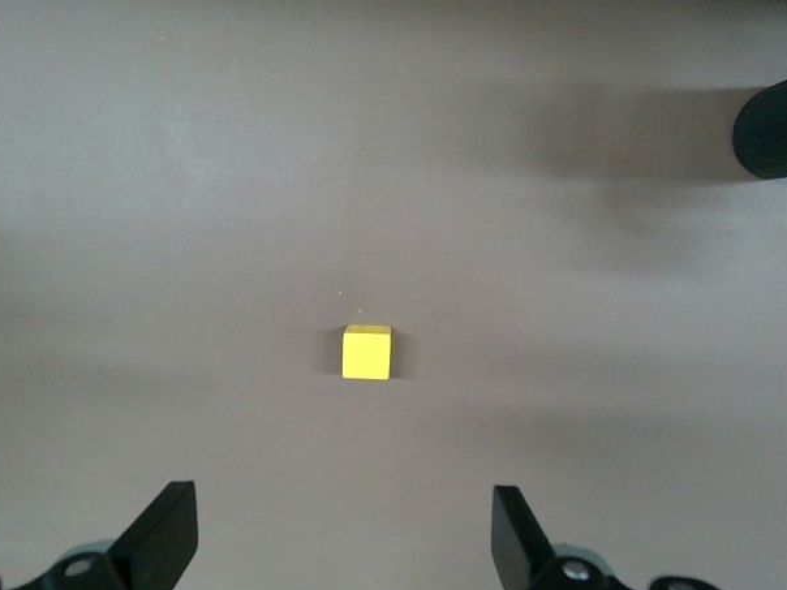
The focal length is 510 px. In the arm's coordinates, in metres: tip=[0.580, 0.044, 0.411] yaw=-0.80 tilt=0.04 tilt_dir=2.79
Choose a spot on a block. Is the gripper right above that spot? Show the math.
Block: pixel (368, 354)
Going straight down, the gripper lands at: (382, 318)
Gap right in the image ≈ -0.014 m
Gap up in the image ≈ -0.032 m
Image right, in the arm's axes = (cos(yaw), sin(yaw)) = (cos(-0.80), sin(-0.80)) = (0.697, -0.717)
Image up, in the arm's axes = (-sin(yaw), cos(yaw)) = (0.717, 0.697)
Move = gap right × image right + gap up × image up = -0.014 × (0.697, -0.717) + (-0.032) × (0.717, 0.697) = (-0.033, -0.012) m
New position = tip + move = (0.580, 0.044) + (-0.033, -0.012) = (0.547, 0.032) m
Distance to move = √((-0.033)² + (-0.012)²) = 0.035 m
Lined up (within 0.02 m)? 0.035 ≥ 0.02, so no
